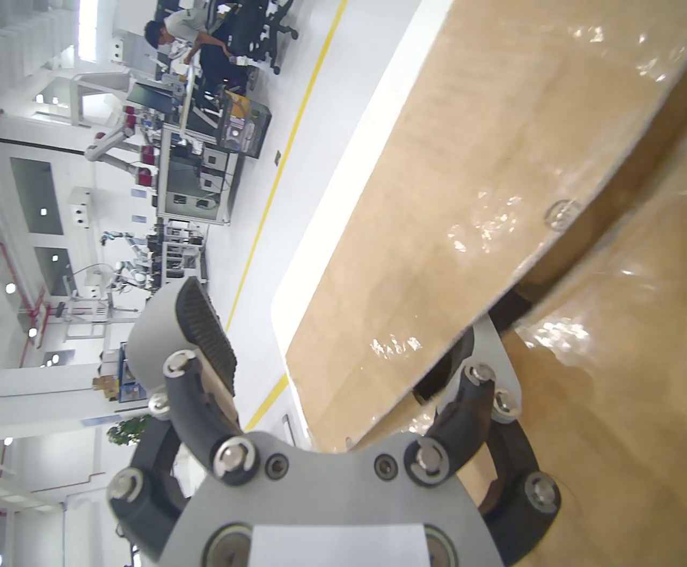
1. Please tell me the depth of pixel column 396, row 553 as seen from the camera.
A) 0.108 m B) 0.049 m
B)
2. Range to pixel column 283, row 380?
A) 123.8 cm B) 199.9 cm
B)
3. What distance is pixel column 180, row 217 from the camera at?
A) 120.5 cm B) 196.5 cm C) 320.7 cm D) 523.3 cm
C)
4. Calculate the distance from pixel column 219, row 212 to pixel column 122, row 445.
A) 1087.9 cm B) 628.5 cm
B)
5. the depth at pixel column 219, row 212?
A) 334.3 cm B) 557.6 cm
A)
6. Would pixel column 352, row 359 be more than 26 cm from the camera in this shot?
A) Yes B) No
B)
